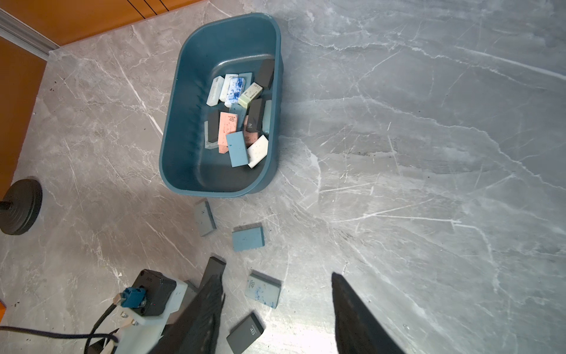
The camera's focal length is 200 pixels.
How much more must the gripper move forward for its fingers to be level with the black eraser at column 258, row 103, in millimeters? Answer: 236
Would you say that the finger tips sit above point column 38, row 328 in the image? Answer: Yes
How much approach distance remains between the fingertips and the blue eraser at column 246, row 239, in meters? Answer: 0.146
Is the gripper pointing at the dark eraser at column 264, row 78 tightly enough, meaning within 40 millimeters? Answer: No
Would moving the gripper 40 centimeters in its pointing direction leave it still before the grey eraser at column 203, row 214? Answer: No
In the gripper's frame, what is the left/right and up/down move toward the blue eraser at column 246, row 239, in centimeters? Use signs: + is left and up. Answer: +4.4, -11.3
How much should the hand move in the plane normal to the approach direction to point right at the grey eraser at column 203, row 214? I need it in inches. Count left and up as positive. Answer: +4.5, -4.0
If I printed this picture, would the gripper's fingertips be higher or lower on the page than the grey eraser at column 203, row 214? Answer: Lower
